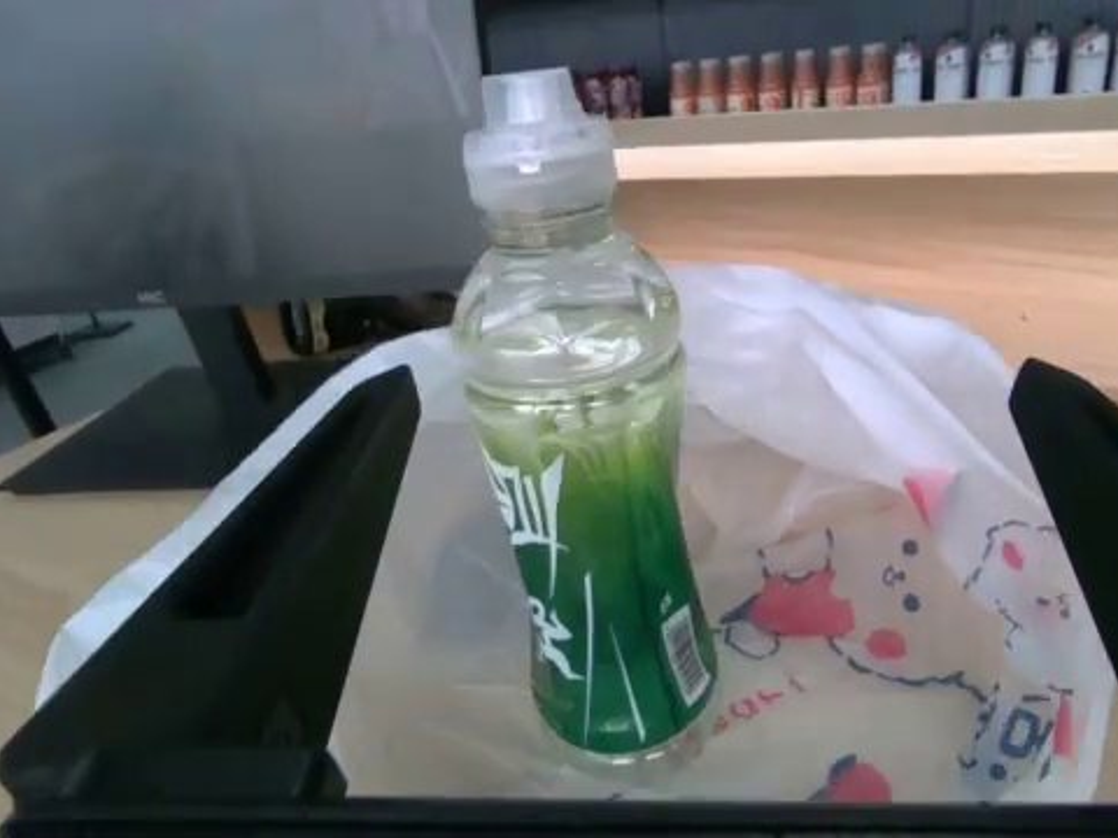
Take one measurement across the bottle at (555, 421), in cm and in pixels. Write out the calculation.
Physical span ≈ 6.0 cm
Edges: (477, 432), (680, 406)
Apparent span = √((680 - 477)² + (432 - 406)²) = 205 px
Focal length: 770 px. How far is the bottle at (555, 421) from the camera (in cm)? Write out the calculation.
Depth = focal length · physical span / apparent span = 770 · 6.0 / 205 = 22.5 cm
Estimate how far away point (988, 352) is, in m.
0.29
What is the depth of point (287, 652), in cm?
7.9
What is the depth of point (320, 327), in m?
0.65
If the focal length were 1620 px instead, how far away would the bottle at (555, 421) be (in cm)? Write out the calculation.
Depth = focal length · physical span / apparent span = 1620 · 6.0 / 205 = 47.4 cm
